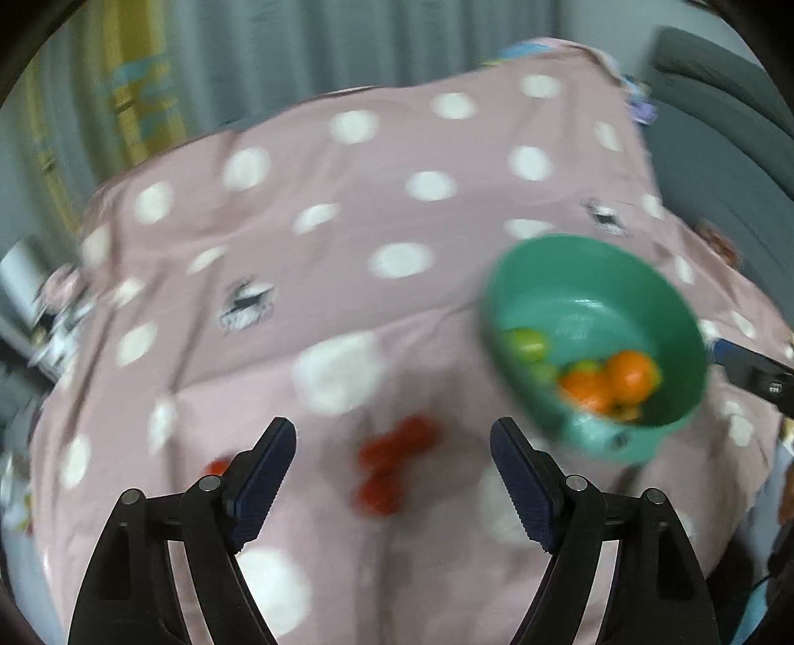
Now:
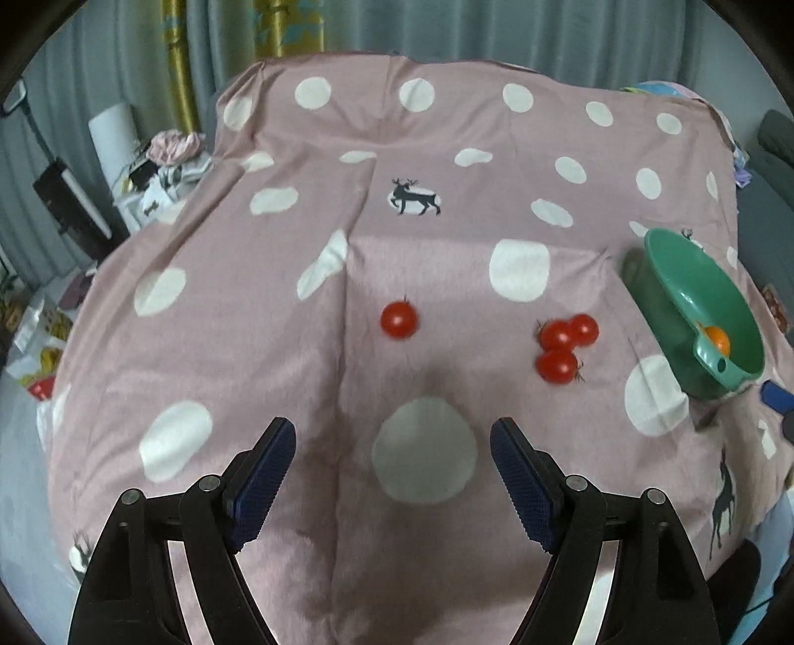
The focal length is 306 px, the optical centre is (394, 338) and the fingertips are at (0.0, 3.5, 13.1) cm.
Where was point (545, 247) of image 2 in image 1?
[371, 332]
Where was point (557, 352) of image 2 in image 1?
[380, 478]
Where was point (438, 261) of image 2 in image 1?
[254, 394]
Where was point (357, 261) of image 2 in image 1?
[185, 417]
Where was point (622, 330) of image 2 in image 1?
[474, 410]
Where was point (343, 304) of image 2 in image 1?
[174, 473]
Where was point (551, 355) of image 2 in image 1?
[373, 483]
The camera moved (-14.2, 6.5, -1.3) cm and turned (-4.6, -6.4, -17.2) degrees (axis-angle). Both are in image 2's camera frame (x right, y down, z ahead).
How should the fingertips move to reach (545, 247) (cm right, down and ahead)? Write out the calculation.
Same point in image 1: (371, 332)
Lens distortion: too large to triangulate
Depth by eye ≈ 26.8 cm
Right of the camera ≈ 15.0 cm
Down from the camera ≈ -9.1 cm
From the fingertips = (right, down, depth) - fingertips = (15.0, -9.1, 26.8) - (0.0, 3.5, 13.1) = (15.0, -12.6, 13.7) cm
Between the fingers? no
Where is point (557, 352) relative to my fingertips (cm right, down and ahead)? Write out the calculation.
Same point in image 1: (380, 478)
Lens distortion: too large to triangulate
Depth by eye ≈ 20.5 cm
Right of the camera ≈ 12.1 cm
Down from the camera ≈ 1.0 cm
From the fingertips = (right, down, depth) - fingertips = (12.1, 1.0, 20.5) - (0.0, 3.5, 13.1) = (12.1, -2.5, 7.4) cm
Between the fingers? no
